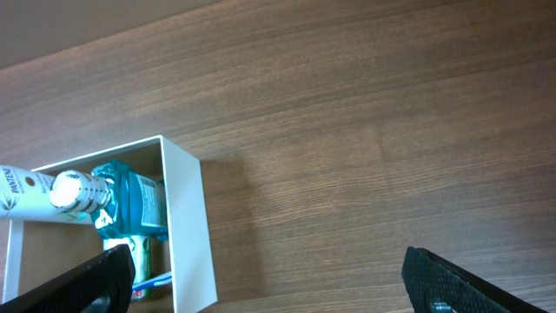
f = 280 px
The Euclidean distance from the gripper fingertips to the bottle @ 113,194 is 21.8 cm.
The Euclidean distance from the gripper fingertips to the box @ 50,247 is 37.7 cm.
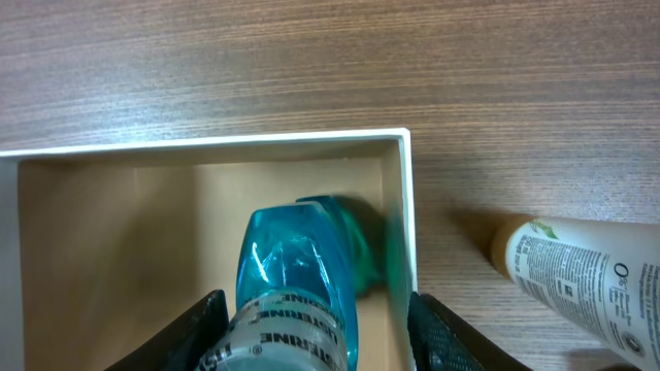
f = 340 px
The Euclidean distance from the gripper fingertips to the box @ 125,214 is 19.8 cm.
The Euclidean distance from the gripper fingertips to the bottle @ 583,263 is 11.7 cm.
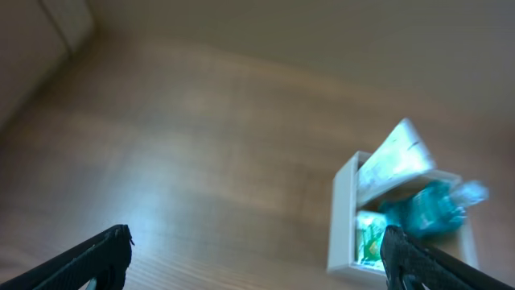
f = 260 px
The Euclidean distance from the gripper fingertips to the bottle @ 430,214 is 43.3 cm.
